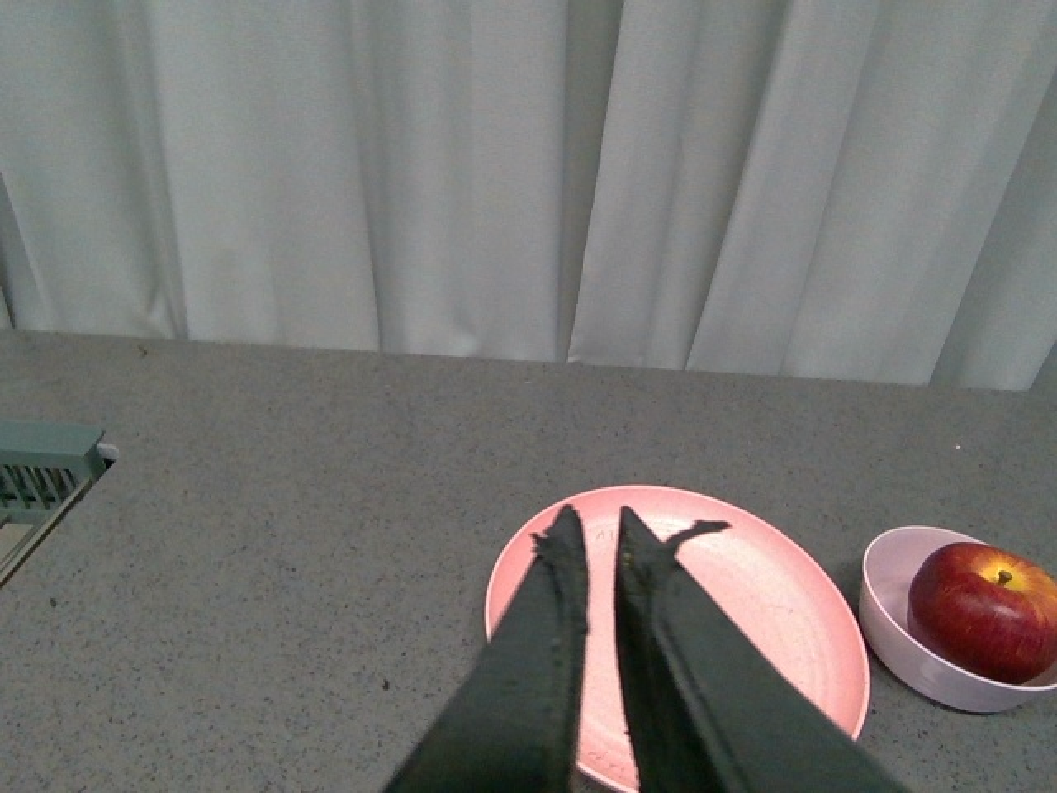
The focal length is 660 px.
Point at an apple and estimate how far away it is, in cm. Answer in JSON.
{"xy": [981, 610], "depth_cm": 37.3}
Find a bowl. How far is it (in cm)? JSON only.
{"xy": [894, 557], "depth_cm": 45.8}
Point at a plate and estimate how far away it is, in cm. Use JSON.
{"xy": [757, 574], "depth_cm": 45.7}
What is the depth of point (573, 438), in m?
0.60
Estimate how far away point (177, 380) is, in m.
0.65
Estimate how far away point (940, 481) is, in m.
0.58
